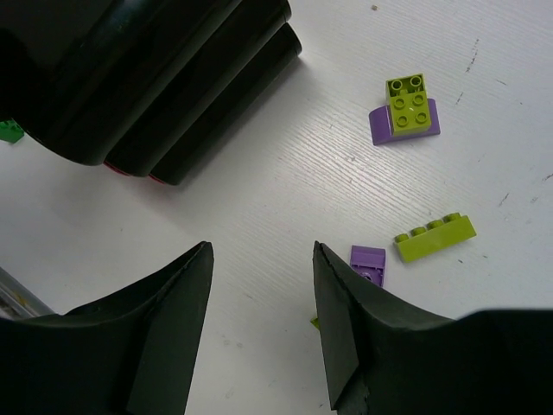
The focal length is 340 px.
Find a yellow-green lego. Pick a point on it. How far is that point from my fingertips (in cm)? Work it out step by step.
Where the fingertips would meet: at (262, 250), depth: about 14.9 cm
Yellow-green lego: at (444, 233), depth: about 29.1 cm
Ahead = object depth - fingertip depth = 29.1 - 14.9 = 14.2 cm
Right of the fingertips: about 15.1 cm
Down from the fingertips: about 0.1 cm
Straight-line distance = sqrt(ahead^2 + right^2 + down^2) = sqrt(14.2^2 + 15.1^2 + 0.1^2) = 20.7 cm
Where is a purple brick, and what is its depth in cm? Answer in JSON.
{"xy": [378, 117], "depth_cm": 32.8}
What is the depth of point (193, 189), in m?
0.379
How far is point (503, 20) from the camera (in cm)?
31.8
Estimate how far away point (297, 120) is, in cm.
35.7
